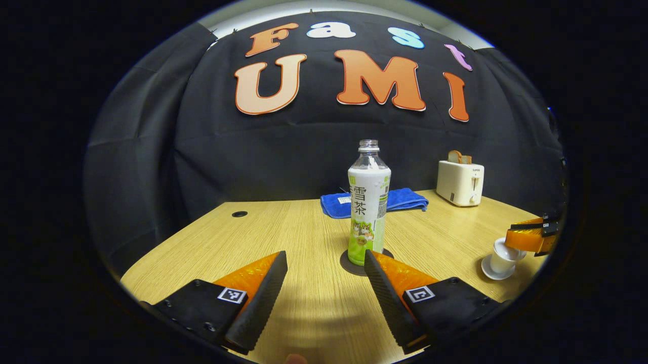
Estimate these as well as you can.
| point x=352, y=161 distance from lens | 529 millimetres |
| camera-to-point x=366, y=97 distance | 451 millimetres |
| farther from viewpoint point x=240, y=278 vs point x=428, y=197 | point x=428, y=197 |
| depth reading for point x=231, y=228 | 349 millimetres |
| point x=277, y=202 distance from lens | 545 millimetres |
